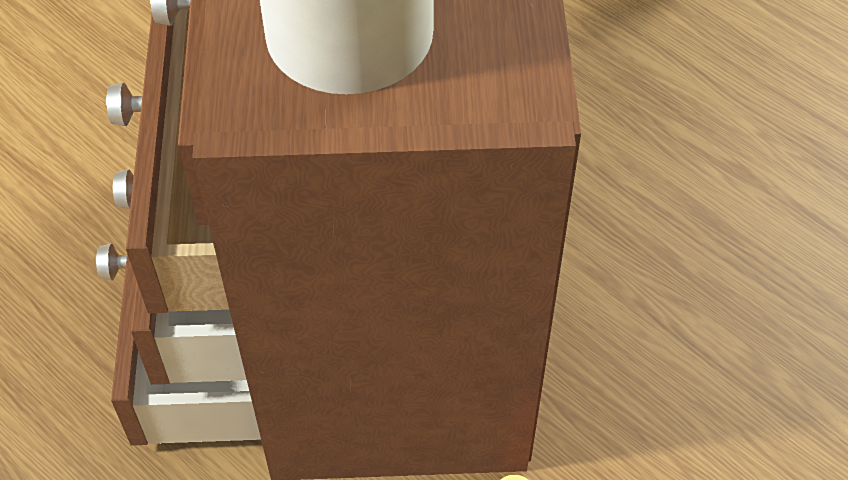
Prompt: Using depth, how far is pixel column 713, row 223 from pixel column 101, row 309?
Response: about 49.1 centimeters

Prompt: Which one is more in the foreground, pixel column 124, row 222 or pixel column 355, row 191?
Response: pixel column 355, row 191

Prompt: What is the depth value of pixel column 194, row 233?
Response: about 80.7 centimeters

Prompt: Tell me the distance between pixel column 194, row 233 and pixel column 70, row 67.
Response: about 40.9 centimeters

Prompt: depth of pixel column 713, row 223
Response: about 105.1 centimeters

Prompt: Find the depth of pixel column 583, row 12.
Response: about 118.4 centimeters

